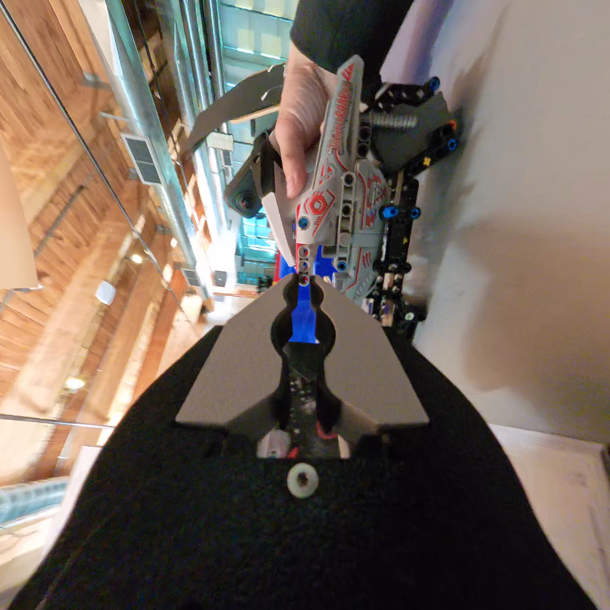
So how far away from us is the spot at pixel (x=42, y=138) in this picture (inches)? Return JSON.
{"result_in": 102.6}
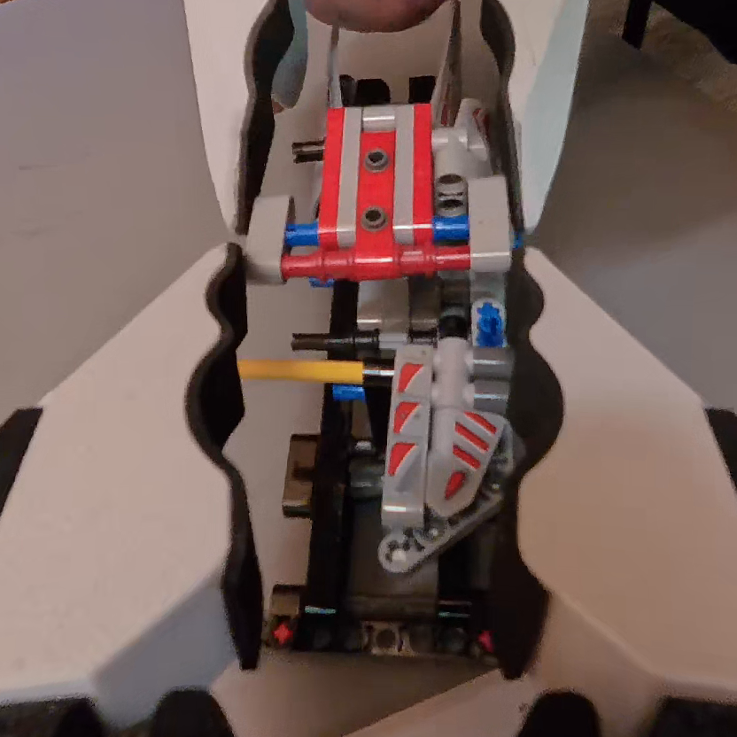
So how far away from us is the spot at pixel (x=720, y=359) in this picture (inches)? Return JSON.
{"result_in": 8.8}
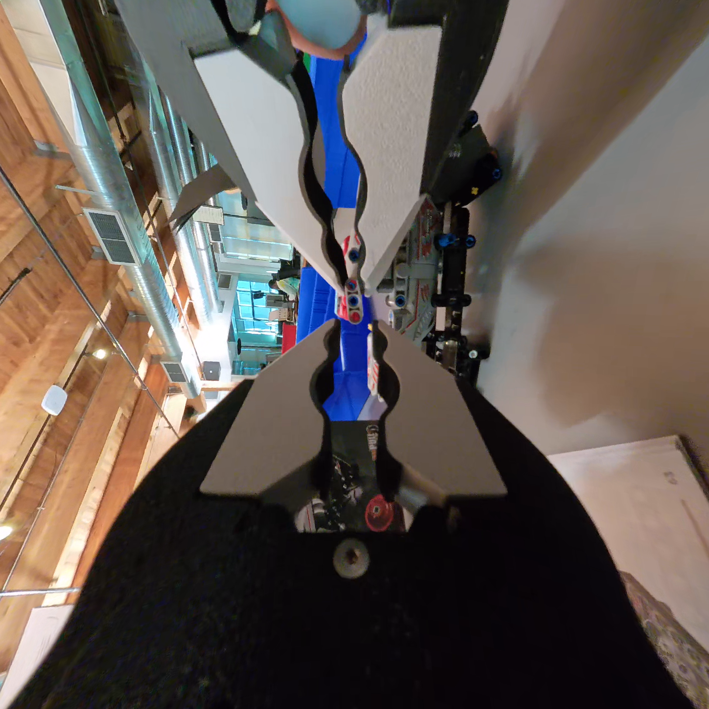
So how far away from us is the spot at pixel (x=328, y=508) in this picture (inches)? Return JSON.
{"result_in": 11.1}
